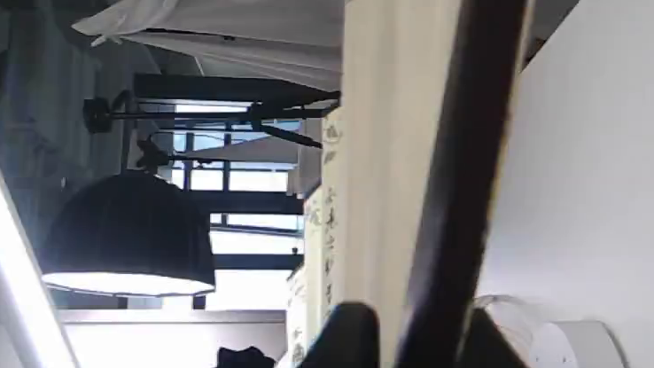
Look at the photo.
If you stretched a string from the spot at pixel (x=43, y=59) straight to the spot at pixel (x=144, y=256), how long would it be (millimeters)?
Best guess: 2881 millimeters.
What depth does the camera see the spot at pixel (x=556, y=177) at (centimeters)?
Looks like 62.7 centimeters.
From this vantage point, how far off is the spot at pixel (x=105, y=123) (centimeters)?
The camera is 245.6 centimeters from the spot at pixel (x=105, y=123).
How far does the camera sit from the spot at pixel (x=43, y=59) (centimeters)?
594.7 centimeters or so.
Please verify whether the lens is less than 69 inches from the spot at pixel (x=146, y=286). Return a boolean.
false
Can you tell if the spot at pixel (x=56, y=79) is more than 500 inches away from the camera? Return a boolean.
false
